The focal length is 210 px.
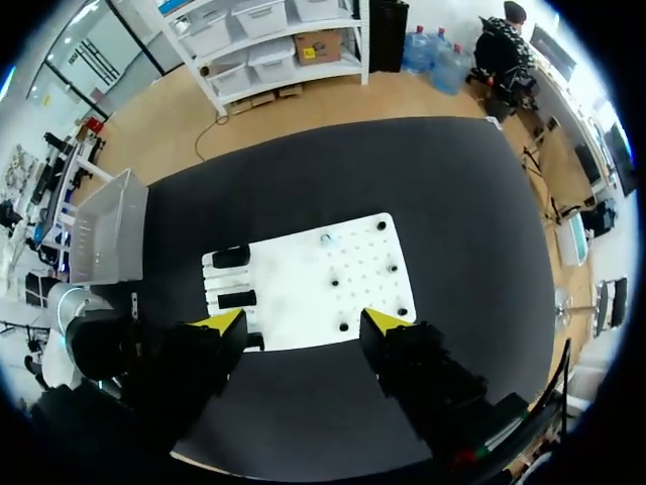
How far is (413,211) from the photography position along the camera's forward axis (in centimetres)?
29.2

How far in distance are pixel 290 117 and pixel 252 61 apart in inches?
20.05

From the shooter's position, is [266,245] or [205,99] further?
[205,99]

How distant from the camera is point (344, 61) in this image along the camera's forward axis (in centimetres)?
121.7

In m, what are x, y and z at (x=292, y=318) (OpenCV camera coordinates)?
(-0.025, 0.112, 0.273)

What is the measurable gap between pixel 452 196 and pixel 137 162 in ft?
8.005

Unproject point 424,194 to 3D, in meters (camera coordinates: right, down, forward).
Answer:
(0.178, -0.064, 0.296)

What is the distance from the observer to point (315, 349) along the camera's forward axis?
26.3cm

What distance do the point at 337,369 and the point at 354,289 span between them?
0.385 feet

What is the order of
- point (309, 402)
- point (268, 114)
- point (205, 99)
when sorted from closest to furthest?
1. point (309, 402)
2. point (268, 114)
3. point (205, 99)

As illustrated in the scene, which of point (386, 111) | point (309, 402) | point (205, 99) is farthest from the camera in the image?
point (205, 99)

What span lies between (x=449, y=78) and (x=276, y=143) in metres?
1.706

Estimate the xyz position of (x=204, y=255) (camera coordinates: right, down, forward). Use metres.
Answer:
(-0.170, 0.031, 0.313)

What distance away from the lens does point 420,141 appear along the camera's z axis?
32.0 centimetres

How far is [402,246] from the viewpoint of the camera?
0.283m

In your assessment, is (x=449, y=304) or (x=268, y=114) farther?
(x=268, y=114)

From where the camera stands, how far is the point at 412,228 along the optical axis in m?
0.287

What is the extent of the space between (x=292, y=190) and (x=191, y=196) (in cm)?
20.1

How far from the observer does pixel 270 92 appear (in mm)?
1354

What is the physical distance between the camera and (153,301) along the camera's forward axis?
31.8 centimetres

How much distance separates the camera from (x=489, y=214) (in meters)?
0.270

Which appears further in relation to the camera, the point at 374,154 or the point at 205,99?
the point at 205,99

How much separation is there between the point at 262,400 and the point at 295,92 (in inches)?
67.22
